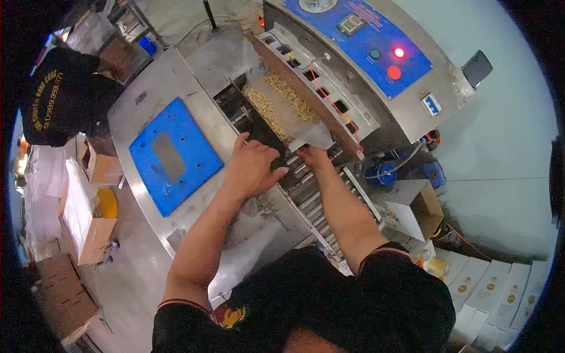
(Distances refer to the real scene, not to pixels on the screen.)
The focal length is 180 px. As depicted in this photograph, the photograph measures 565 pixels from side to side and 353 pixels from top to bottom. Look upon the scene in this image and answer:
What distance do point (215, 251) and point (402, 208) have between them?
1147mm

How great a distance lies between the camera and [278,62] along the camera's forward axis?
22.34 inches

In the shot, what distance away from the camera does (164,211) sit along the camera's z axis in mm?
384

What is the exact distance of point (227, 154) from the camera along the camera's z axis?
0.408m

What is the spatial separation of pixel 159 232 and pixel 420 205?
1.344 m

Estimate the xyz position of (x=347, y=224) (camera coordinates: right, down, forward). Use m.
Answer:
(0.138, 0.095, 0.380)

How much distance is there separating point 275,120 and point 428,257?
1.496m

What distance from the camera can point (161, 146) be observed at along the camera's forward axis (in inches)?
15.16

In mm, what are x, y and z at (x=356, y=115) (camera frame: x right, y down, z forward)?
(244, -233, 562)

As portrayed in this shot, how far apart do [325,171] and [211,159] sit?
313 mm

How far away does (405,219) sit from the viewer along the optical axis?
40.52 inches

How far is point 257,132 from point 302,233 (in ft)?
2.915

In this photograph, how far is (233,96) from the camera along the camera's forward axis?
116.8cm

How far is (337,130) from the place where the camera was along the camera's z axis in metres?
0.560

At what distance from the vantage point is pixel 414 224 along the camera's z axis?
961 mm

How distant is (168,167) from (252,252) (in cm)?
29.8

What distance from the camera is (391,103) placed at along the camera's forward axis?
42.8 cm

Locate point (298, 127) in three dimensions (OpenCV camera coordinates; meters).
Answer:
(0.046, -0.206, 0.654)
